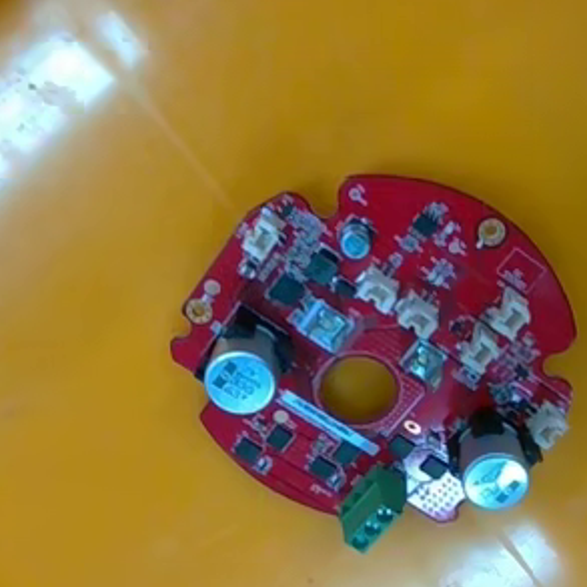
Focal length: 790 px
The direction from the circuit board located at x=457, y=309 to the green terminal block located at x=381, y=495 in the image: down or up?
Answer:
Down
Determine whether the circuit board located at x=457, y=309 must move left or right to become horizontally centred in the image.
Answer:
Left
